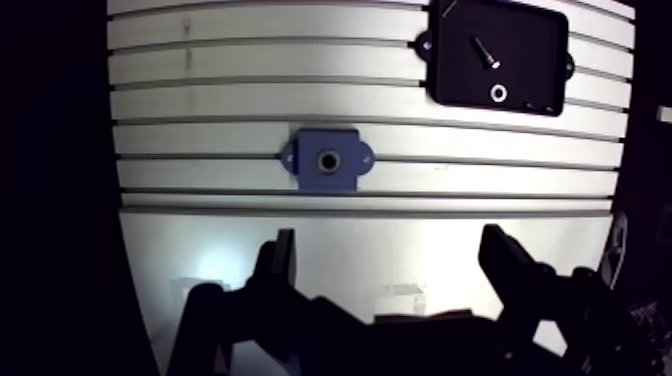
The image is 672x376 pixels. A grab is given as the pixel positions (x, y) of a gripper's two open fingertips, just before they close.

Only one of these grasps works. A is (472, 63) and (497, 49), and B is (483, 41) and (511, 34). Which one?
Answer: A

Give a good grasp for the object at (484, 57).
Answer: [[467, 68], [497, 39]]

